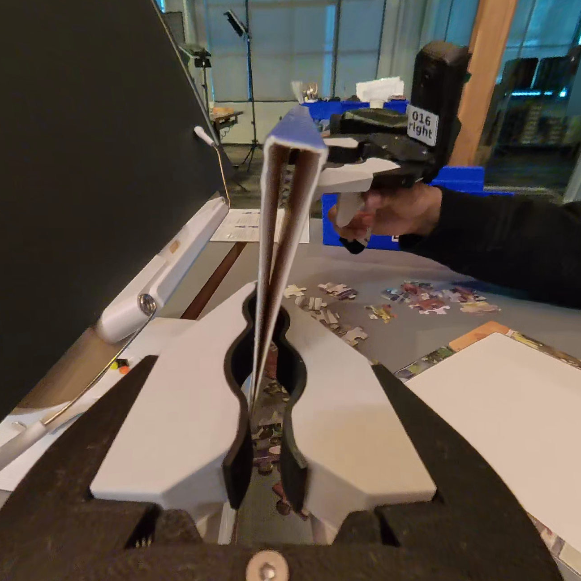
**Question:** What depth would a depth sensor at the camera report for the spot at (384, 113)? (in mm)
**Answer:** About 1770 millimeters

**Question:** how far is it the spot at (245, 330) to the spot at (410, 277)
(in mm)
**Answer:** About 474 millimeters

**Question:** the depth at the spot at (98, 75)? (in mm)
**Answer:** About 233 millimeters

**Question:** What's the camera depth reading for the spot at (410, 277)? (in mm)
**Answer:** About 541 millimeters

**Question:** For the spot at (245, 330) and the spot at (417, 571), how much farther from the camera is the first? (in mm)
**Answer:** About 59 millimeters

